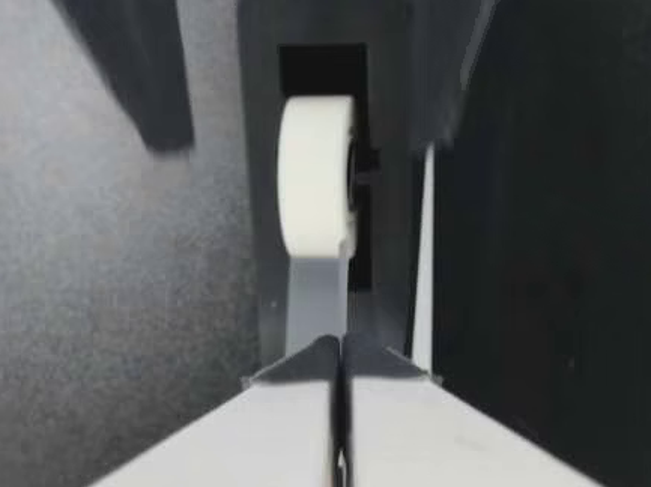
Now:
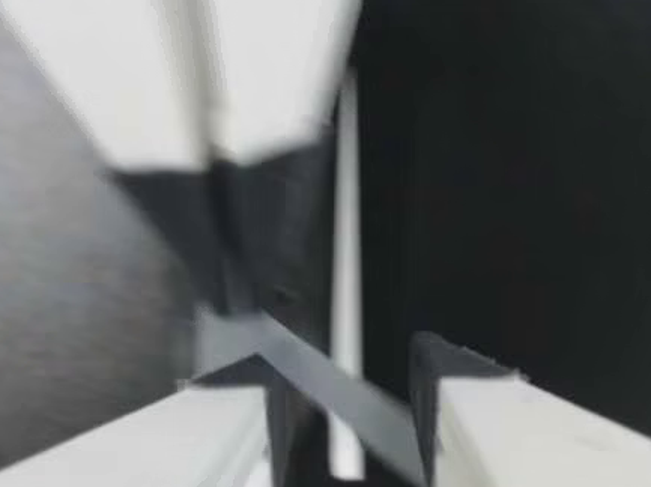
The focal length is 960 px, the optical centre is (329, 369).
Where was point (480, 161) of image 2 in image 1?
[558, 156]
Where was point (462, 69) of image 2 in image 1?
[544, 67]
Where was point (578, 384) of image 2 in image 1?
[646, 377]
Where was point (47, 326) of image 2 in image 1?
[131, 305]
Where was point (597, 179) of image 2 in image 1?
out of view
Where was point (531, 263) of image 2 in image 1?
[604, 258]
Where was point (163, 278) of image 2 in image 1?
[245, 262]
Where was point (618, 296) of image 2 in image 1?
out of view
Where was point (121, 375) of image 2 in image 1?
[200, 354]
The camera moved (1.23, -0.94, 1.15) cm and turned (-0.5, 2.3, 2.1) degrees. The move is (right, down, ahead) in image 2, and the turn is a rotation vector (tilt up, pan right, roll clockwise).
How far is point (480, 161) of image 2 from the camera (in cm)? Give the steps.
In image 1: (558, 156)
Lens distortion: small
Without the rotation = (558, 156) rotated by (0.5, -2.3, -2.1) degrees = (510, 142)
Shift in x = 510 - 480 = 30 px
Pixels from centre = 510 - 329 = 181 px
Depth = (focal length × move right - pixels from centre × move ahead) / shift = (960 × 1.23 - 181 × 1.15) / 30 = (1180.8 - 208.15) / 30 = 972.65 / 30 = 32.4 cm
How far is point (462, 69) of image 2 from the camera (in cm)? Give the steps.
In image 1: (544, 67)
Lens distortion: small
Without the rotation = (544, 67) rotated by (0.5, -2.3, -2.1) degrees = (493, 53)
Shift in x = 493 - 462 = 31 px
Pixels from centre = 493 - 329 = 164 px
Depth = (focal length × move right - pixels from centre × move ahead) / shift = (960 × 1.23 - 164 × 1.15) / 31 = (1180.8 - 188.6) / 31 = 992.2 / 31 = 32.0 cm
